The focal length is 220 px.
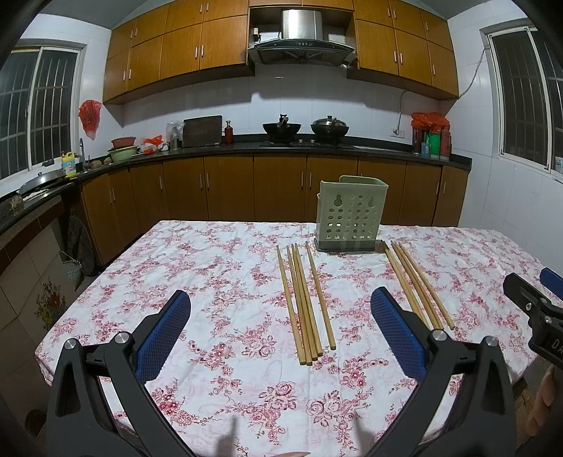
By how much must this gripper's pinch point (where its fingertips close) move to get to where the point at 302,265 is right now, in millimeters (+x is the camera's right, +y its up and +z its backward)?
(38, -31, -242)

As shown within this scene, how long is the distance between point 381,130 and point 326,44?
39.79 inches

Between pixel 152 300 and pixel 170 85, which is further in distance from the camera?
pixel 170 85

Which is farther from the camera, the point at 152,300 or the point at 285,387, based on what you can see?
the point at 152,300

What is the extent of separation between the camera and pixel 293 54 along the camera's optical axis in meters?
1.364

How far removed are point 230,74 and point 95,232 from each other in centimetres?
172.5

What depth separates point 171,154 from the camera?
1.516m

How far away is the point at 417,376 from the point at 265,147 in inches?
60.25

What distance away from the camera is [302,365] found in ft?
0.659

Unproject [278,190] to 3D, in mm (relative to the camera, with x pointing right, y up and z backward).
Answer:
(-19, 273, -1549)

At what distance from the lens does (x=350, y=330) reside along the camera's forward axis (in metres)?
0.244

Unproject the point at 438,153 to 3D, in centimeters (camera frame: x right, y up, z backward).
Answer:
(156.1, 73.7, -163.9)

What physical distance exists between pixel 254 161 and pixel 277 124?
0.348 metres

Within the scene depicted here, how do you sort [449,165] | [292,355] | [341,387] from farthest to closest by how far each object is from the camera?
1. [449,165]
2. [292,355]
3. [341,387]

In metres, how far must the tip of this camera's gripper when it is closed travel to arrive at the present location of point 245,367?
0.138

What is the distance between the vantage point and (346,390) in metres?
0.167

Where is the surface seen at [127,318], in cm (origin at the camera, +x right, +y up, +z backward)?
(-21.8, -12.9, -23.3)

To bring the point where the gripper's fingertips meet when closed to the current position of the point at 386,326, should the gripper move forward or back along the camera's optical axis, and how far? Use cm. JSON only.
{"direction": "back", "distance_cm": 4.1}

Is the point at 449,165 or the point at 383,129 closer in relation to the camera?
the point at 449,165

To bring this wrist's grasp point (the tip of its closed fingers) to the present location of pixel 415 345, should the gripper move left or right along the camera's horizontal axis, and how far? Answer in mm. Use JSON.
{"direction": "right", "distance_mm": 51}

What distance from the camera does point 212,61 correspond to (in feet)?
4.315

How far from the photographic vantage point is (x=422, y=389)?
40mm

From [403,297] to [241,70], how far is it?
1980 mm

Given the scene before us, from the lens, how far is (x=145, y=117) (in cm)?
182.0

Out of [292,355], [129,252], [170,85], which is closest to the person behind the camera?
[292,355]

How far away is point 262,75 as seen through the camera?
1.673 meters

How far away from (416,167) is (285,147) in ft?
3.372
